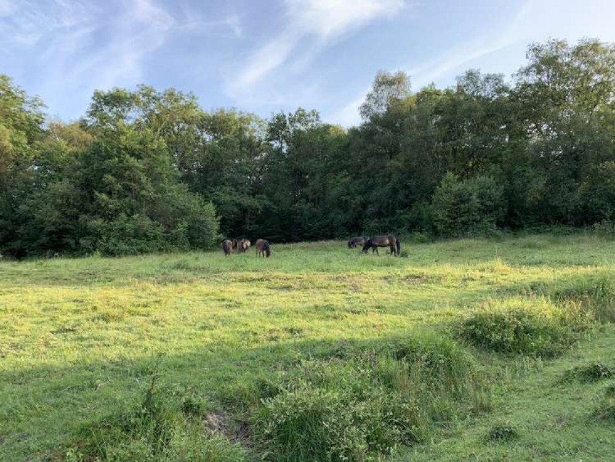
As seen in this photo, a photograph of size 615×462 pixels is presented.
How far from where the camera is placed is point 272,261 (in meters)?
17.0

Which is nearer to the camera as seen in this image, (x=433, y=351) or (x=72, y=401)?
(x=72, y=401)

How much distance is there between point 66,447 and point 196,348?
2502 mm

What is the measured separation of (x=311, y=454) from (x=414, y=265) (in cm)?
1161

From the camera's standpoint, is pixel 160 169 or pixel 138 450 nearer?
pixel 138 450

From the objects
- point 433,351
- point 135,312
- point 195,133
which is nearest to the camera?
point 433,351

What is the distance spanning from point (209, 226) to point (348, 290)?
21.2 m

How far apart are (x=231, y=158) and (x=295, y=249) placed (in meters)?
19.6

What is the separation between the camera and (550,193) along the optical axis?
82.3ft

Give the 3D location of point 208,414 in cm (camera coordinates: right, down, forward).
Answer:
(-118, 218, 427)

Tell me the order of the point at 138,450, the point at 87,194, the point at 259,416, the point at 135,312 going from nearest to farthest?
the point at 138,450 → the point at 259,416 → the point at 135,312 → the point at 87,194

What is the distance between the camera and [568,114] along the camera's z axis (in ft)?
82.8

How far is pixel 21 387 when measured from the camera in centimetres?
467

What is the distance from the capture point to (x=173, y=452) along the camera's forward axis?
3.47m

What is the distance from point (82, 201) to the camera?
2605cm

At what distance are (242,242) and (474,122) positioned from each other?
841 inches

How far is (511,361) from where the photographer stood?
5.99m

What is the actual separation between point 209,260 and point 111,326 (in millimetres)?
10490

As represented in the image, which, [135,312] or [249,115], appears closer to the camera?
[135,312]

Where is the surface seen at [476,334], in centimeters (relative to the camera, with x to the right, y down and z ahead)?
(310, 191, 659)

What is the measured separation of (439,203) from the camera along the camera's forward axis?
90.5 ft

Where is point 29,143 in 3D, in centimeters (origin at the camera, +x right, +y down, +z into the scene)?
(-2474, -782, 3194)

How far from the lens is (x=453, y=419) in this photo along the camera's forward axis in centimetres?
441
